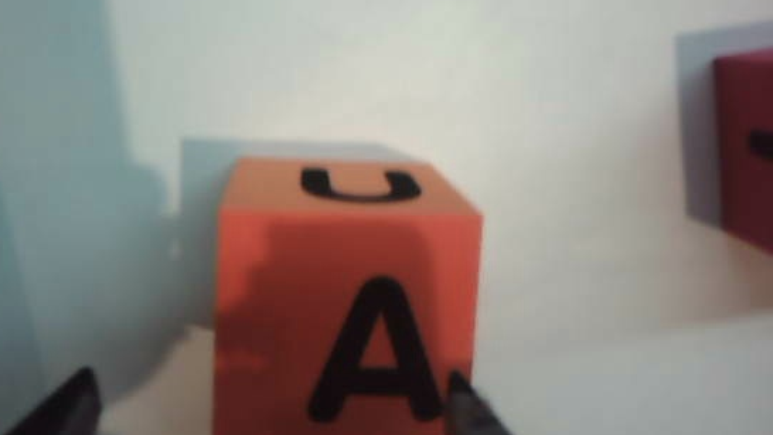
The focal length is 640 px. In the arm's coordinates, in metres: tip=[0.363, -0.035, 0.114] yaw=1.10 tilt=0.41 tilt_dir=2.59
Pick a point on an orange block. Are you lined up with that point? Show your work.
Orange block: pixel (346, 274)
Going straight down, the gripper lands at: (278, 319)
Error right in the image ≈ 0.013 m
Error up in the image ≈ 0.010 m
Image right, in the arm's axes = (cos(yaw), sin(yaw)) = (cos(1.10), sin(1.10)) = (0.454, 0.891)
Image up, in the arm's axes = (-sin(yaw), cos(yaw)) = (-0.891, 0.454)
Move = error right · image right + error up · image up = 0.013 · (0.454, 0.891) + 0.010 · (-0.891, 0.454) = (-0.003, 0.016) m
Goal = tip + move = (0.363, -0.035) + (-0.003, 0.016) = (0.360, -0.019) m
Length of the move = √((-0.003)² + 0.016²) = 0.016 m
Lined up (within 0.02 m)? 0.016 < 0.02, so yes
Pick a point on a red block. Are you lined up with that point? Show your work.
Red block: pixel (746, 72)
Going straight down, the gripper lands at: (278, 319)
Error right in the image ≈ 0.116 m
Error up in the image ≈ 0.051 m
Image right, in the arm's axes = (cos(yaw), sin(yaw)) = (cos(1.10), sin(1.10)) = (0.454, 0.891)
Image up, in the arm's axes = (-sin(yaw), cos(yaw)) = (-0.891, 0.454)
Move = error right · image right + error up · image up = 0.116 · (0.454, 0.891) + 0.051 · (-0.891, 0.454) = (0.007, 0.127) m
Goal = tip + move = (0.363, -0.035) + (0.007, 0.127) = (0.370, 0.092) m
Length of the move = √(0.007² + 0.127²) = 0.127 m
Lined up (within 0.02 m)? 0.127 ≥ 0.02, so no
